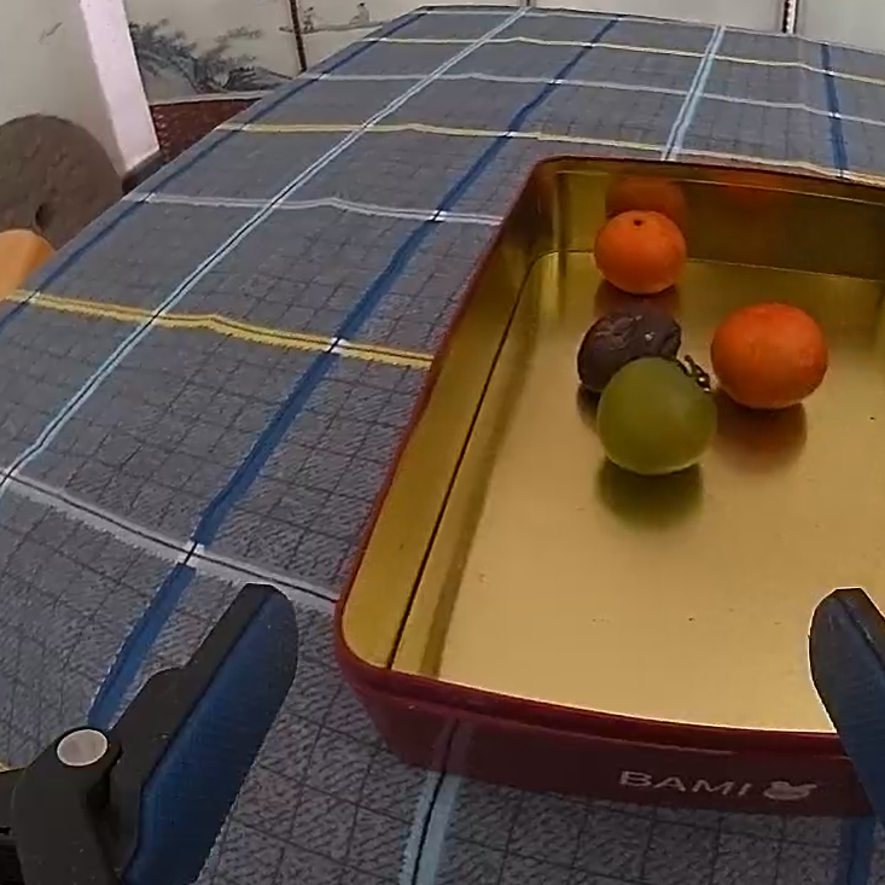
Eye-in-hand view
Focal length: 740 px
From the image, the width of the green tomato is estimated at 3.6cm.
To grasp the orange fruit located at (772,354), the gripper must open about 4.0cm.
